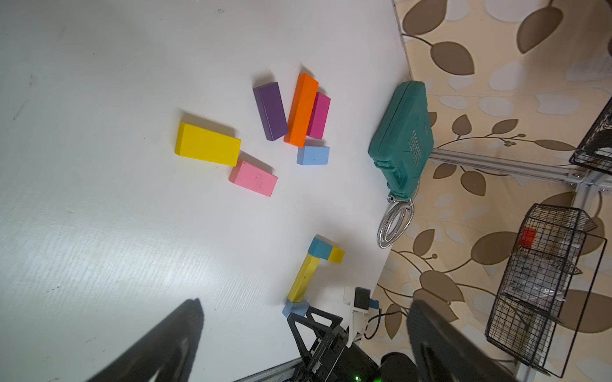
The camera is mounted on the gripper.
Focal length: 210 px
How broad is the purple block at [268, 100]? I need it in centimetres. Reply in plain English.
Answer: From the image, the width of the purple block at [268, 100] is estimated at 3.1 cm.
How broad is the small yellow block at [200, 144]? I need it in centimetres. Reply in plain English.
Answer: From the image, the width of the small yellow block at [200, 144] is estimated at 2.9 cm.
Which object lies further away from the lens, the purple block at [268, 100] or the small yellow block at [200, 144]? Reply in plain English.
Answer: Measured from the camera, the farther of the purple block at [268, 100] and the small yellow block at [200, 144] is the purple block.
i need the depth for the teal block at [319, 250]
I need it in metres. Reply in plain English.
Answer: The teal block at [319, 250] sits 0.416 m from the camera.
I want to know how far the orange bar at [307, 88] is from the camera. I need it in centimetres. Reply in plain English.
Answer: The estimated depth of the orange bar at [307, 88] from the camera is 29.0 cm.
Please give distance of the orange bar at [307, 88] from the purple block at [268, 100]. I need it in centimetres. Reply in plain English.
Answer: The vector from the orange bar at [307, 88] to the purple block at [268, 100] has a length of 6.5 cm.
